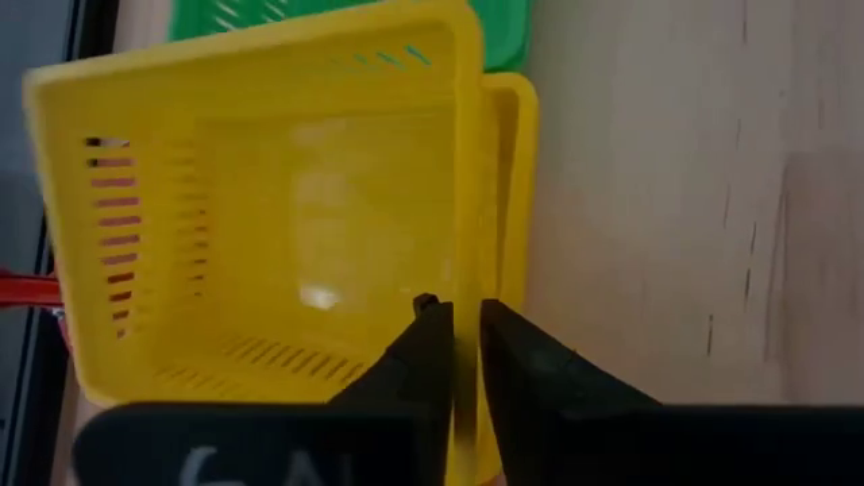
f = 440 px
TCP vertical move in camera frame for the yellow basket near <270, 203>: up
